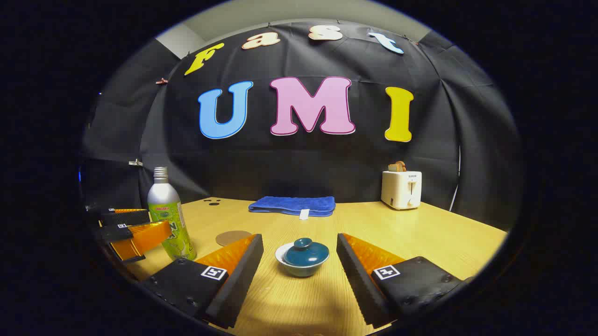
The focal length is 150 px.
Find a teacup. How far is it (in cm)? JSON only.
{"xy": [301, 258], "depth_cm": 17.6}
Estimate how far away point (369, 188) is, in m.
0.706
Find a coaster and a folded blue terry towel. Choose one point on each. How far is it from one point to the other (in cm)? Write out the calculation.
Coaster: pixel (232, 237), depth ≈ 31.6 cm
Folded blue terry towel: pixel (293, 205), depth ≈ 61.9 cm
Gap in the image plane ≈ 14.4 cm
Depth gap = 61.9 − 31.6 = 30.3 cm
Distance = √(gap in the image plane² + depth gap²) = √(14.4² + 30.3²) = 33.5 cm
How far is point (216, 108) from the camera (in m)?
0.684
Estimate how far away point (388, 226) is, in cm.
37.2
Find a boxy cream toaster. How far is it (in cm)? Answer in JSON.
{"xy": [401, 189], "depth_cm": 49.6}
